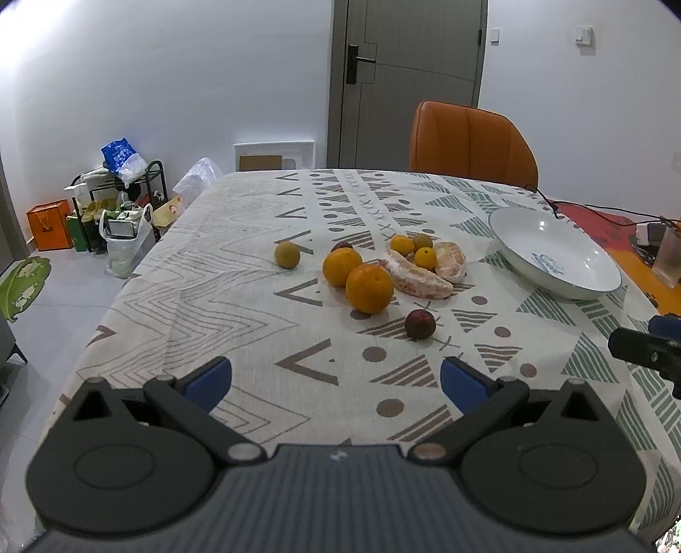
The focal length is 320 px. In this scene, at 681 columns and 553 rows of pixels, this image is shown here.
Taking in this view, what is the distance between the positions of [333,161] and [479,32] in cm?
124.6

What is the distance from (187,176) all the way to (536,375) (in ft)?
5.655

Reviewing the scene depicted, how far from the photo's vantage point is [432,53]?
137.6 centimetres

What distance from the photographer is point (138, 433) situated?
0.057 metres

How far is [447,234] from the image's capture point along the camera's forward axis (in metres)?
0.400

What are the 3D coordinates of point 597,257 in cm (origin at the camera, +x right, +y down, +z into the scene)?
(37.6, -3.8, 34.4)

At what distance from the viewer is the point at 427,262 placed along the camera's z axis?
32.7cm

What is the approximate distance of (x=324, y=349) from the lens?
9.41 inches

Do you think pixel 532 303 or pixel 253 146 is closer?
pixel 532 303

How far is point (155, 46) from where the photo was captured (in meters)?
1.165

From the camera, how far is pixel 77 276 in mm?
1452

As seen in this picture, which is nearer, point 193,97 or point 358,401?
point 358,401

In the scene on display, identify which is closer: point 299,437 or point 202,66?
point 299,437

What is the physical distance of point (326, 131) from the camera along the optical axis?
163.0 cm

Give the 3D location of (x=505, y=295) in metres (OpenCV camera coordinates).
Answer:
(0.179, 0.012, 0.305)

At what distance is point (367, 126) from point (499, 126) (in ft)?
3.140

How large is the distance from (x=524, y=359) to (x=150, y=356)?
312 millimetres

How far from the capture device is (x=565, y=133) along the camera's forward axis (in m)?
0.936

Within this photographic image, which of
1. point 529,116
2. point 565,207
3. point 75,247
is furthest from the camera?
point 75,247

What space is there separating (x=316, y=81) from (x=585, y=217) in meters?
1.466

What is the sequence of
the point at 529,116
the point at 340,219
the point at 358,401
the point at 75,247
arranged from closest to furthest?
1. the point at 358,401
2. the point at 340,219
3. the point at 529,116
4. the point at 75,247

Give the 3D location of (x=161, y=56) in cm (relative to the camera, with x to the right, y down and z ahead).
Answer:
(-98.9, -127.1, 121.4)

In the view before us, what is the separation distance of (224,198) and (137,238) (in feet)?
4.097
